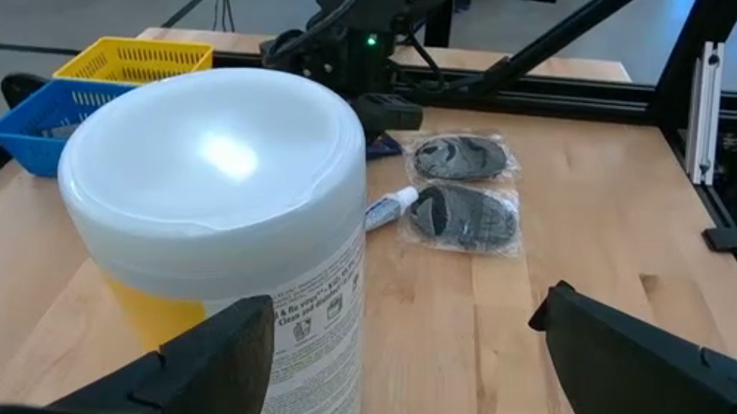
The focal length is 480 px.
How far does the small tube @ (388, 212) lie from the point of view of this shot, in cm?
42.7 centimeters

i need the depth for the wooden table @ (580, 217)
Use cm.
45.6 centimeters

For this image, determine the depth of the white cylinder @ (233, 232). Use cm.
13.9 centimeters

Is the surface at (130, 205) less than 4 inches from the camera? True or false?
false

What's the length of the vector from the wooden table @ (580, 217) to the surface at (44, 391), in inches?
18.1 inches

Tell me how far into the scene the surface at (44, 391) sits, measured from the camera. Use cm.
31.2 centimeters

